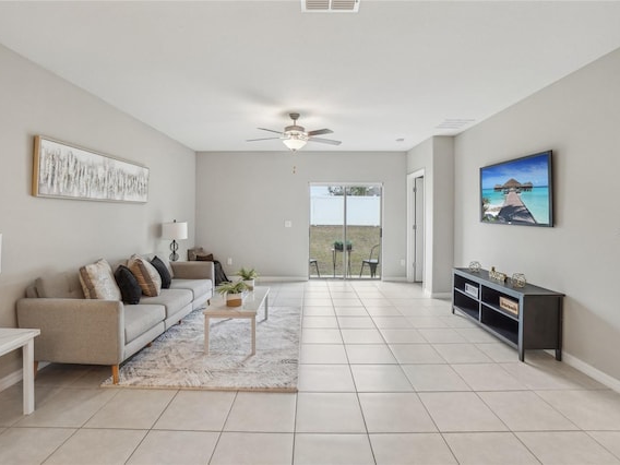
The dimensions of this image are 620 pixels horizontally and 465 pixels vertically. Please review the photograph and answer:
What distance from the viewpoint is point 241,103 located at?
3.90m

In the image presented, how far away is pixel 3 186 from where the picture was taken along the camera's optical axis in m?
2.63

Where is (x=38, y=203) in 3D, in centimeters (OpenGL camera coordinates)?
(-242, 26, -296)

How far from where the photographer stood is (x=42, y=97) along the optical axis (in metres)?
2.98

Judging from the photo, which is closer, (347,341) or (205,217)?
(347,341)

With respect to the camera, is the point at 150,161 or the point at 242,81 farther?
the point at 150,161

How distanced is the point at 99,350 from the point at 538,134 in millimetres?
4632

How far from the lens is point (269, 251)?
7.06 m

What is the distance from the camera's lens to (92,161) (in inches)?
141

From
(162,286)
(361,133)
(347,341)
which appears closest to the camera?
(347,341)

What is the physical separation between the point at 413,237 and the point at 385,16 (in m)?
5.27

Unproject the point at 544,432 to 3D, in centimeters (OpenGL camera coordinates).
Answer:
(150, -128, -215)

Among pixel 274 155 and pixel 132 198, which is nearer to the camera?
pixel 132 198

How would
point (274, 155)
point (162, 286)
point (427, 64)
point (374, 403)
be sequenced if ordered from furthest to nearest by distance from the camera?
point (274, 155), point (162, 286), point (427, 64), point (374, 403)

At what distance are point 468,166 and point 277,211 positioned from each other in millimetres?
3703

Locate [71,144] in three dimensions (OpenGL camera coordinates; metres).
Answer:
(-2.37, 0.87, -3.30)

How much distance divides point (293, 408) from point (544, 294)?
2.58 metres

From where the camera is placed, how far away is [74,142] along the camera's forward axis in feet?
11.2

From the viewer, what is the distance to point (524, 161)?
363cm

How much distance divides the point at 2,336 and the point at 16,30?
7.08 ft

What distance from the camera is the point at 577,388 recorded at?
272 centimetres

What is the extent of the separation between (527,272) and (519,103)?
6.35ft

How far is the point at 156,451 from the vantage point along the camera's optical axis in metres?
1.95
